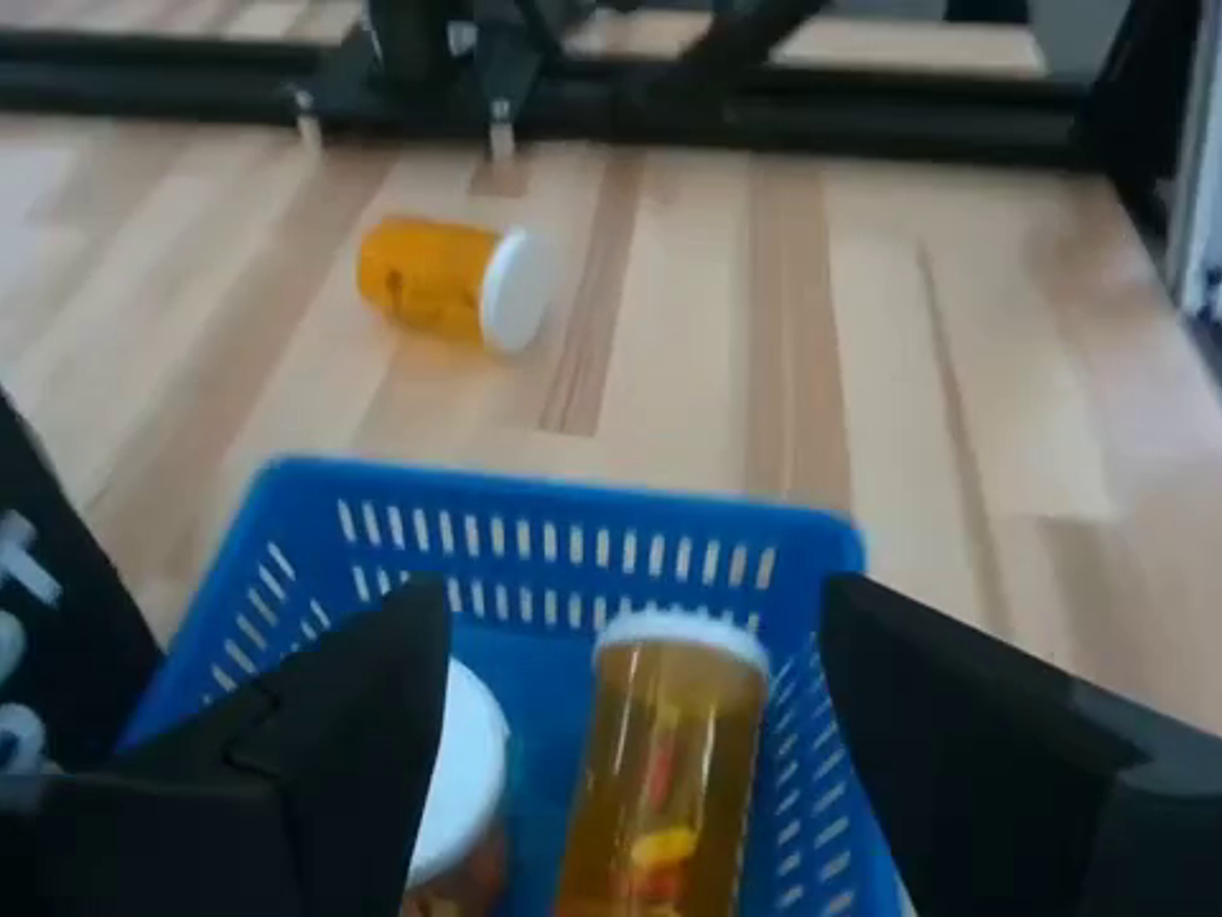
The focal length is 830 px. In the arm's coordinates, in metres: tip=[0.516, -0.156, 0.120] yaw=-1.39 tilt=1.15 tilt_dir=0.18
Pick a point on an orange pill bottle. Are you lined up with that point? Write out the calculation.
Orange pill bottle: pixel (663, 762)
Going straight down, the gripper lands at: (628, 851)
Offset right in the image ≈ 0.008 m
Offset up in the image ≈ 0.018 m
Image right, in the arm's axes = (cos(yaw), sin(yaw)) = (cos(-1.39), sin(-1.39)) = (0.180, -0.984)
Image up, in the arm's axes = (-sin(yaw), cos(yaw)) = (0.984, 0.180)
Move = offset right × image right + offset up × image up = 0.008 × (0.180, -0.984) + 0.018 × (0.984, 0.180) = (0.019, -0.005) m
Target = tip + move = (0.516, -0.156) + (0.019, -0.005) = (0.535, -0.161) m
Distance to move = √(0.019² + (-0.005)²) = 0.01965 m
Lined up (within 0.02 m)? 0.01965 < 0.02, so yes
